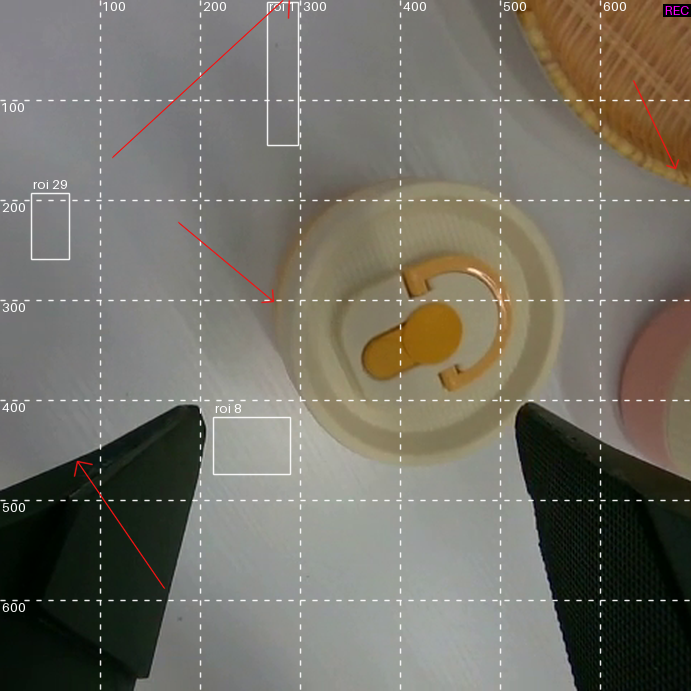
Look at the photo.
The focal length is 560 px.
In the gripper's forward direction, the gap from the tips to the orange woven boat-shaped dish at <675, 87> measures 0.209 metres.
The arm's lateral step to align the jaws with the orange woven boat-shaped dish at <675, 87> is 0.166 metres right.
